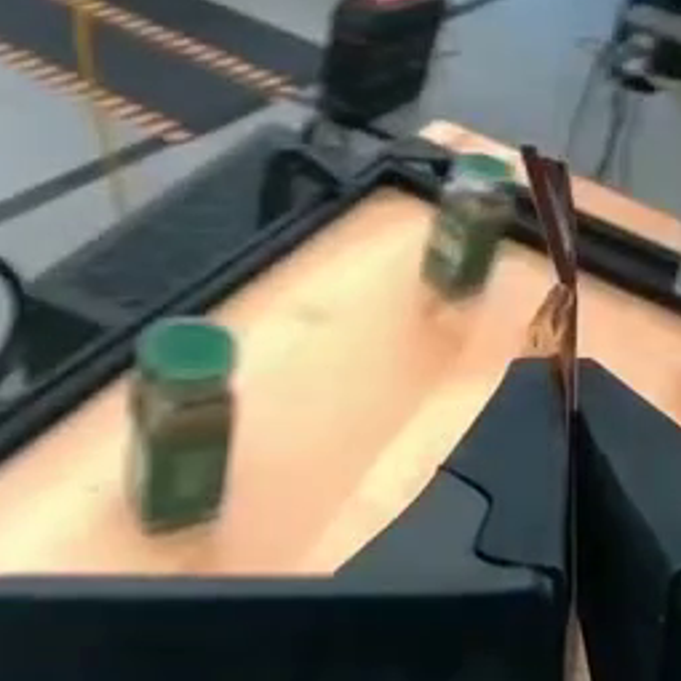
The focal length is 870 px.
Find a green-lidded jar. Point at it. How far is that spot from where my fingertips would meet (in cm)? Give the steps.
Where the fingertips would meet: at (549, 411), depth ≈ 11.0 cm
Green-lidded jar: at (185, 348), depth ≈ 40.1 cm
Forward = object depth - fingertip depth = 40.1 - 11.0 = 29.1 cm
Right of the fingertips ≈ -14.2 cm
Down from the fingertips ≈ 2.2 cm
Straight-line distance = √(forward² + right² + down²) = √(29.1² + (-14.2)² + 2.2²) = 32.5 cm
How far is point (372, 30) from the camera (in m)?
2.618
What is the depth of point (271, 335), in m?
0.586
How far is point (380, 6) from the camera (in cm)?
266.7
